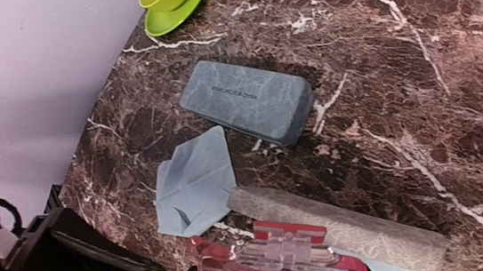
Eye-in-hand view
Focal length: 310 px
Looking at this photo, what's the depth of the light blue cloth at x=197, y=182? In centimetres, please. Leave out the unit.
35.4
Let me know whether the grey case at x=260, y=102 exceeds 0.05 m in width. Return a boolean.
True
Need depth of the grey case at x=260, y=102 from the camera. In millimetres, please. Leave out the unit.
303
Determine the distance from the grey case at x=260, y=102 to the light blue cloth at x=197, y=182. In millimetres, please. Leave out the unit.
131
